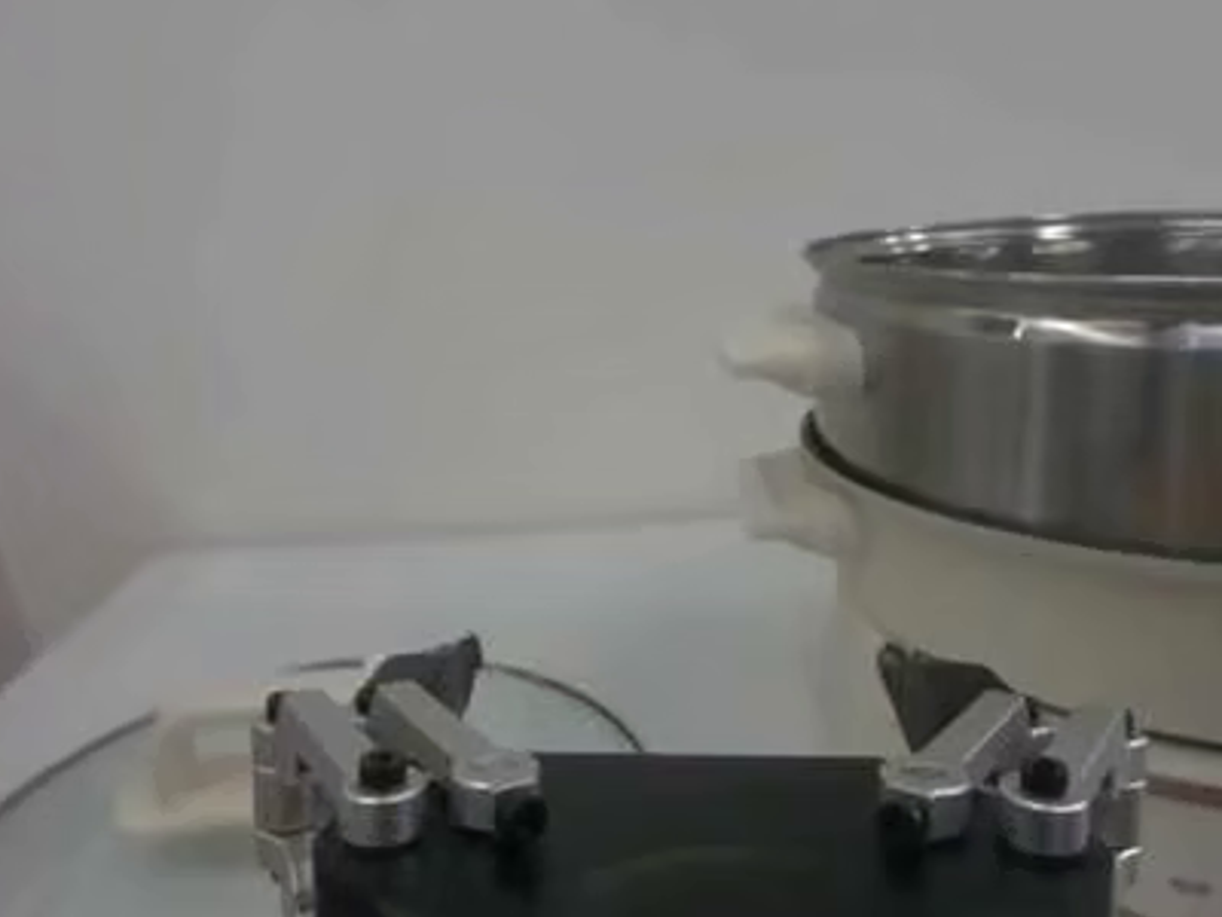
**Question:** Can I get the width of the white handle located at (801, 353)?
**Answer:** 4.8 cm

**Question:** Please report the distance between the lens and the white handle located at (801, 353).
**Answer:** 34.3 cm

